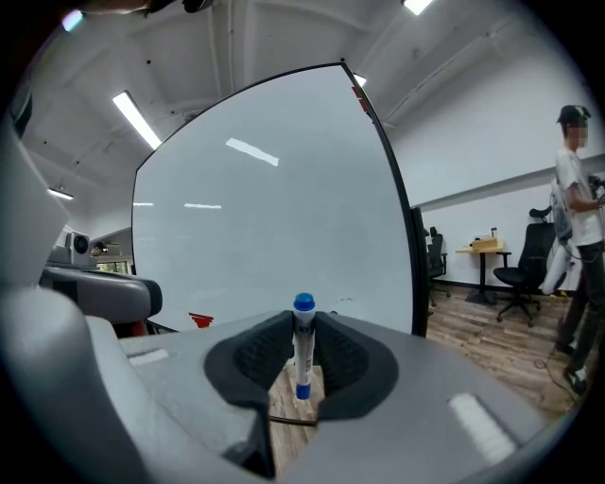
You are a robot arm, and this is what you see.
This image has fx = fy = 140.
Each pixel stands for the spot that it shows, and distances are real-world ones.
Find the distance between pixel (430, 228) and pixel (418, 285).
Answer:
256.6 cm
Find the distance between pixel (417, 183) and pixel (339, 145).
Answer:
273.9 cm
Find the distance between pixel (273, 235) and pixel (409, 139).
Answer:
314.5 cm
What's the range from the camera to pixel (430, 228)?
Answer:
196.4 cm
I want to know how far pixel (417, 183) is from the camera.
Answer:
206.3 cm
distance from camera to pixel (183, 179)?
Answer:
39.7 cm
